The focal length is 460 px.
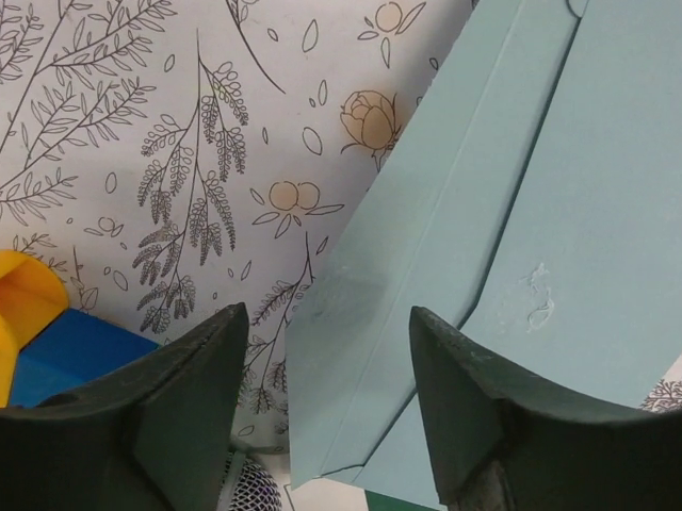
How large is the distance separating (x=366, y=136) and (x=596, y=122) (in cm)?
7.1

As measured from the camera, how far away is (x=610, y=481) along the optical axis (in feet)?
0.158

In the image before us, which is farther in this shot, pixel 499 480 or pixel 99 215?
pixel 99 215

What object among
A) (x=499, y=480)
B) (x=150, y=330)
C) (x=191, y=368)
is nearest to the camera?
(x=499, y=480)

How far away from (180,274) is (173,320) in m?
0.023

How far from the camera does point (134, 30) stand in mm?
137

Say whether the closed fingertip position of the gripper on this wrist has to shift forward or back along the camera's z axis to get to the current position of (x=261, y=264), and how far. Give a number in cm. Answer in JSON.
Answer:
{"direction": "forward", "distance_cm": 2.1}

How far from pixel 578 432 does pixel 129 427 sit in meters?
0.058

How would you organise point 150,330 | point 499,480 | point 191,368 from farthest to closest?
point 150,330 → point 191,368 → point 499,480

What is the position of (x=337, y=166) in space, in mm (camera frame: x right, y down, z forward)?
(-1, -30, 153)

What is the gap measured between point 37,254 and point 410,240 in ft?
0.465

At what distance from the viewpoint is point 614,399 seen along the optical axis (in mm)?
188

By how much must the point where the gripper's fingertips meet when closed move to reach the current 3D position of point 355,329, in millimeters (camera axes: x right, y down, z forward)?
(11, 8, 25)

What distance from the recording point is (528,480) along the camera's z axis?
6.1 centimetres

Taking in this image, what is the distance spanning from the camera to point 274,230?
164 millimetres

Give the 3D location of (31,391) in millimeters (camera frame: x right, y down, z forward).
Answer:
(-112, 49, 161)

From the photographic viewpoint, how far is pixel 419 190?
0.498 ft

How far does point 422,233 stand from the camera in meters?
0.160

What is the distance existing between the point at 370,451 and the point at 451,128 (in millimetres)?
144

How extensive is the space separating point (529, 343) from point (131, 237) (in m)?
0.156

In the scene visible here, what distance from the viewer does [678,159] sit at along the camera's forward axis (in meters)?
0.146

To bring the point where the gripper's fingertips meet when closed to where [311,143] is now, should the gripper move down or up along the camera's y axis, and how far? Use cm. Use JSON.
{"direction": "up", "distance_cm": 5.7}

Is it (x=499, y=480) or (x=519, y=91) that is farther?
(x=519, y=91)

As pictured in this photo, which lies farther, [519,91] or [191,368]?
[519,91]

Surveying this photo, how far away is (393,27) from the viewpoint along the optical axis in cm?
13.4

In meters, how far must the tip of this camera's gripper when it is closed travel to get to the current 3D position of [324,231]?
0.032

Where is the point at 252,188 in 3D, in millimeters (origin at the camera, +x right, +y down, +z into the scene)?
(-31, -23, 157)
